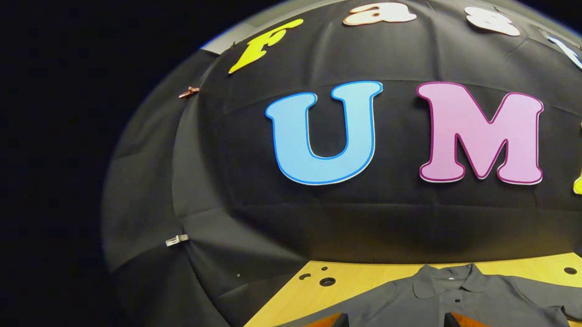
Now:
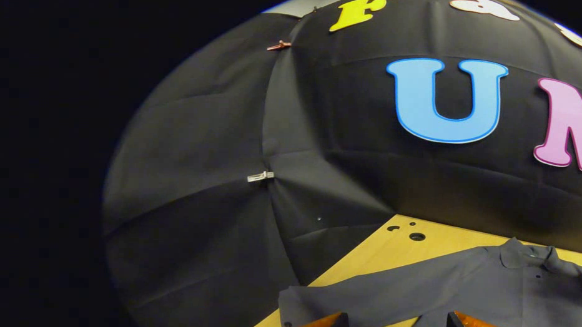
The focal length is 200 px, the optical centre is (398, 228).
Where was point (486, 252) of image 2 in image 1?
[395, 286]
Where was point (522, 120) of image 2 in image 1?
[403, 139]
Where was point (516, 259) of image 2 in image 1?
[430, 287]
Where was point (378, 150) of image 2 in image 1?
[271, 200]
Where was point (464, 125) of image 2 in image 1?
[341, 160]
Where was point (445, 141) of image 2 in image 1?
[325, 182]
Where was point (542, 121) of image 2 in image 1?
[425, 135]
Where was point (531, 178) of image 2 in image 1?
[425, 201]
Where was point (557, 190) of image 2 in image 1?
[460, 205]
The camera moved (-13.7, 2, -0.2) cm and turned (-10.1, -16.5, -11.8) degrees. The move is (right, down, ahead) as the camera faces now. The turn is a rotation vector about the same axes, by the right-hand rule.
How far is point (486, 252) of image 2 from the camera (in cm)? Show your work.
In image 1: (395, 286)
Lens distortion: too large to triangulate
Depth by eye ≈ 55.2 cm
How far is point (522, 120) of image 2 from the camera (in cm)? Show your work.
In image 1: (403, 139)
Lens distortion: too large to triangulate
Depth by eye ≈ 37.1 cm
